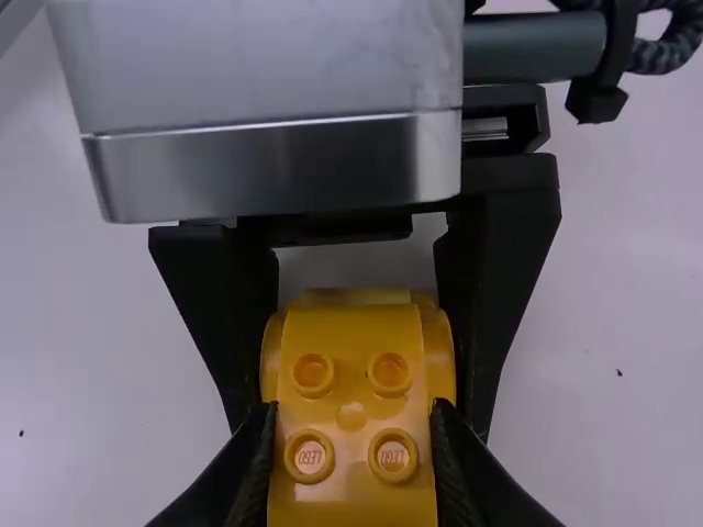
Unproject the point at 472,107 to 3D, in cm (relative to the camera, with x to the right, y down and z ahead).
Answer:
(2.9, -3.9, 10.5)

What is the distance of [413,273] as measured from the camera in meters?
0.17

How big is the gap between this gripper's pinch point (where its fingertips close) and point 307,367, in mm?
17

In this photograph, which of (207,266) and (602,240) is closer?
(207,266)

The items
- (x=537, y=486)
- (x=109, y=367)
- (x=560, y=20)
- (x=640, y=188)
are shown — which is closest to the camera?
(x=560, y=20)

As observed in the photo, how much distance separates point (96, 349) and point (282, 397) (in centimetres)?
11.0

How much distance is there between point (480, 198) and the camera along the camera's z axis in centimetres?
9.6

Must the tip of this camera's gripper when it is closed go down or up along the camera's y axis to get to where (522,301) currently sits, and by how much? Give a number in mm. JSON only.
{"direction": "up", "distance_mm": 27}

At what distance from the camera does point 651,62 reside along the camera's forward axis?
3.24 inches

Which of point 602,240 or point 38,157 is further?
point 38,157

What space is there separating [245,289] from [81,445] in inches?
3.58

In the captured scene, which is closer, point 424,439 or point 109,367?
point 424,439

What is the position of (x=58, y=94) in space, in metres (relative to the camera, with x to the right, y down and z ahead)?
(-0.178, -0.105, 0.257)

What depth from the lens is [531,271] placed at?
0.327 feet

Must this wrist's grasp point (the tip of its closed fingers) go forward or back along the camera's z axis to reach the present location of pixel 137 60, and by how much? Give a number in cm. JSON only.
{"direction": "back", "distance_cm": 4.4}

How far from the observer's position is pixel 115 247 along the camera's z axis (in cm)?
18.9

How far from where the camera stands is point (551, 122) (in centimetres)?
21.3

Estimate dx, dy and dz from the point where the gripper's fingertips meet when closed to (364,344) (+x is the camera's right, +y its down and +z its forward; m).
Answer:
(0.002, -0.018, 0.002)

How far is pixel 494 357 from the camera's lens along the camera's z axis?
10.9 cm

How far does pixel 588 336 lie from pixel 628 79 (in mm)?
160

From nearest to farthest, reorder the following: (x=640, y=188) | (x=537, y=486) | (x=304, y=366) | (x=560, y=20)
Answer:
(x=560, y=20)
(x=304, y=366)
(x=537, y=486)
(x=640, y=188)

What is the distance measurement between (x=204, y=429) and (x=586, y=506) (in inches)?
4.71

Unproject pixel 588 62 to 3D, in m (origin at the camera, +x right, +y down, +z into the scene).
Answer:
(0.042, -0.037, 0.077)

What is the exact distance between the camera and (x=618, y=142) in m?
0.20

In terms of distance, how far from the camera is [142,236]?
0.19 m

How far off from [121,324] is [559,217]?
0.519 feet
